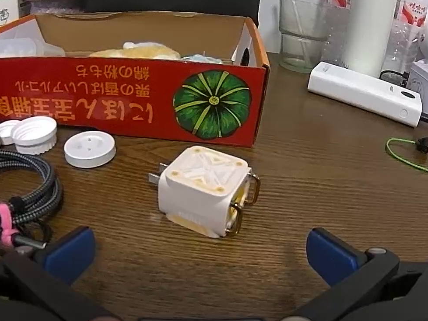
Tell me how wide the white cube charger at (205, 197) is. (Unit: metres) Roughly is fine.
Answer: 0.06
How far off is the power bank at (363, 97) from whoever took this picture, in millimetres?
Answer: 353
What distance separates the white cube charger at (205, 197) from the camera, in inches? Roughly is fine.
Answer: 7
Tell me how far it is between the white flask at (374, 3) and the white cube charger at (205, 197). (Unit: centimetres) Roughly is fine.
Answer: 37
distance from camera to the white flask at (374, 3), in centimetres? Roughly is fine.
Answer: 35
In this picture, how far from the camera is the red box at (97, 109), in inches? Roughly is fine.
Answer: 10
